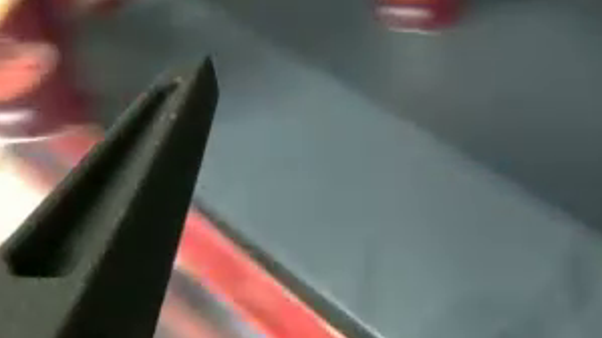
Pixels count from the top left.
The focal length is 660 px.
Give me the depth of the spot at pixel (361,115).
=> 42.3 cm
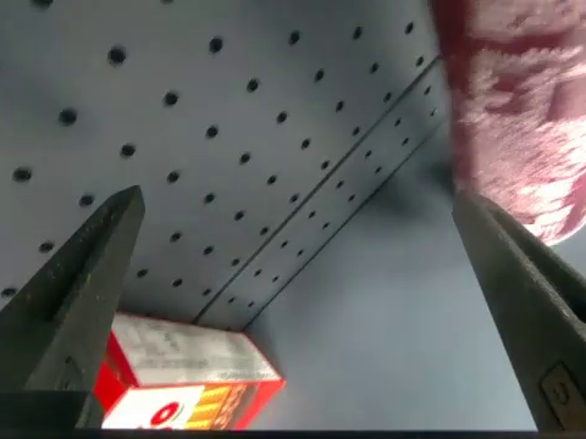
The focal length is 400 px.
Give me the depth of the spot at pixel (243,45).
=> 14.7 cm
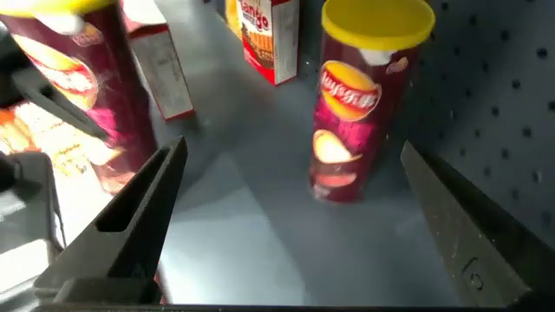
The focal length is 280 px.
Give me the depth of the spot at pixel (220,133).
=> 41.8 cm
